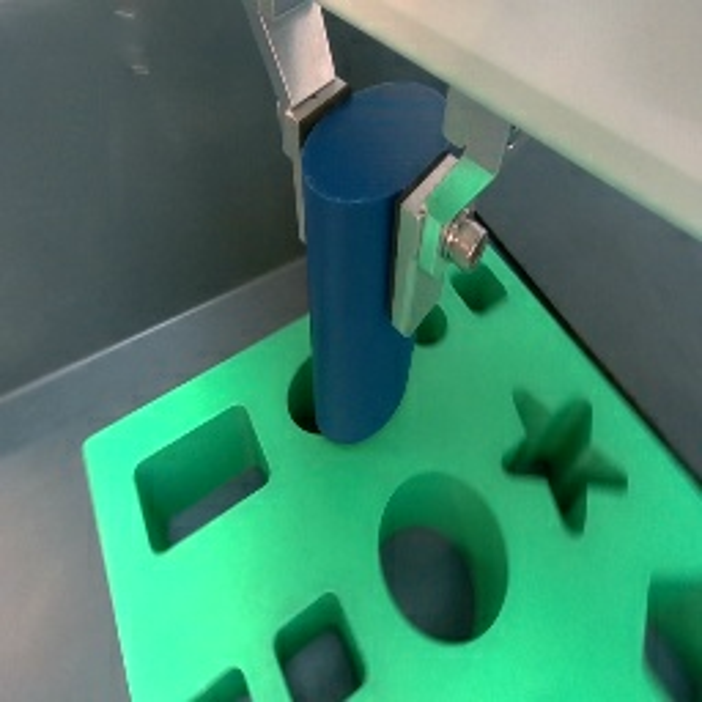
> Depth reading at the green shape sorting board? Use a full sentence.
The photo places the green shape sorting board at a depth of 174 mm.
